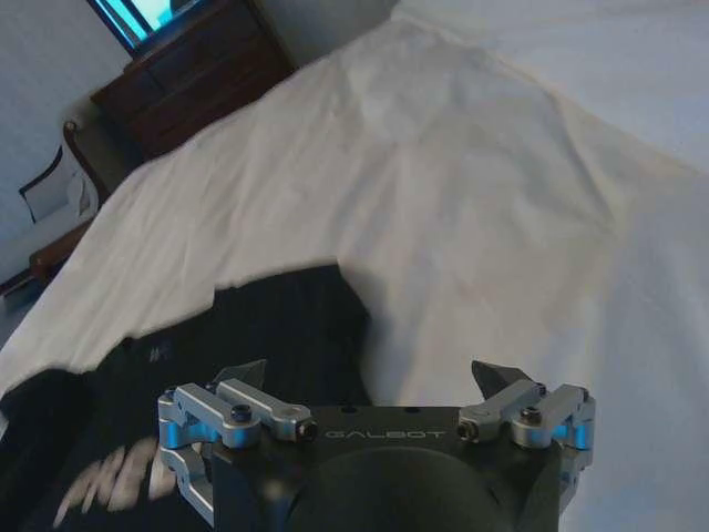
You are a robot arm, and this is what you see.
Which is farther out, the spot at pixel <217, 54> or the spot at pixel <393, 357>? spot at pixel <217, 54>
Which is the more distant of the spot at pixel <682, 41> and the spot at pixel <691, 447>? spot at pixel <682, 41>
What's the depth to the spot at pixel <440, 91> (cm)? 68.3
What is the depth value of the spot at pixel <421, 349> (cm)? 37.4
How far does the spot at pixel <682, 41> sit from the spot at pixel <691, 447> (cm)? 33.6
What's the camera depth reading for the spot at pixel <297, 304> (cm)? 47.9
